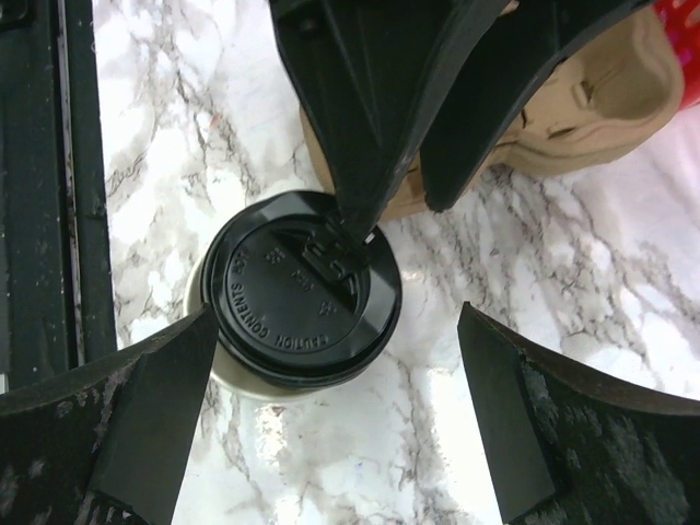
Operator: How far left or right should I steer the arm to line up with the black lid located at (304,298), in cm?
Robot: Left by 1.4 centimetres
